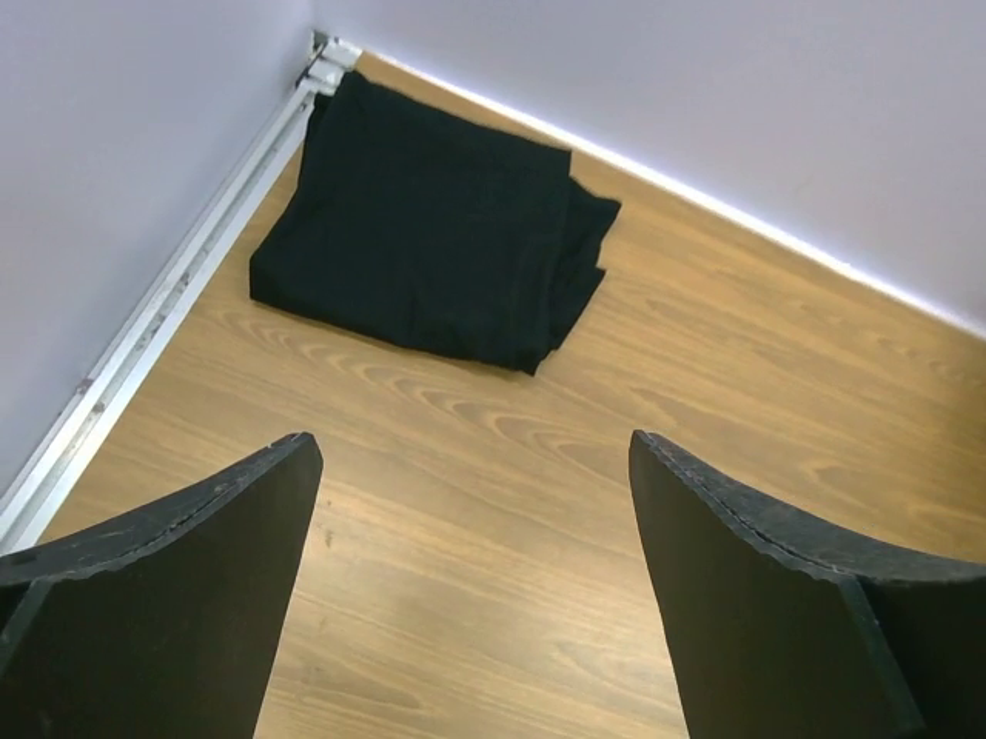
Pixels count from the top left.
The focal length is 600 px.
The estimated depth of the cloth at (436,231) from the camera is 509 millimetres.
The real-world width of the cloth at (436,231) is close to 263 millimetres.
